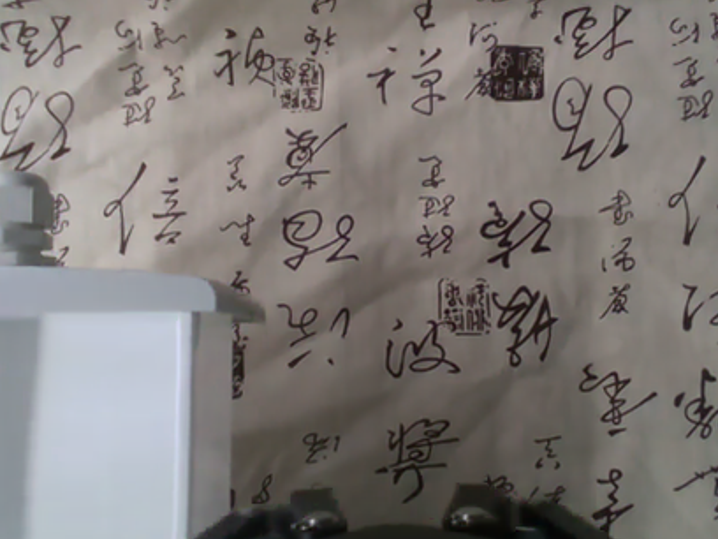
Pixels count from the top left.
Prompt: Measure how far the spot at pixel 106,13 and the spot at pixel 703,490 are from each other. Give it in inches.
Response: 15.8 in.

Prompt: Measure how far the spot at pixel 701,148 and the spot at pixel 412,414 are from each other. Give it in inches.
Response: 8.4 in.

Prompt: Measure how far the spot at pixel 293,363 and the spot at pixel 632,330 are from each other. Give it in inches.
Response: 7.2 in.

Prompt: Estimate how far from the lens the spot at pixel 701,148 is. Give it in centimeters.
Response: 42.3 cm.

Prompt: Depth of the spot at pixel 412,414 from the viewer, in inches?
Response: 16.5 in.

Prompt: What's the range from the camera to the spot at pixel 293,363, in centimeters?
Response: 42.8 cm.

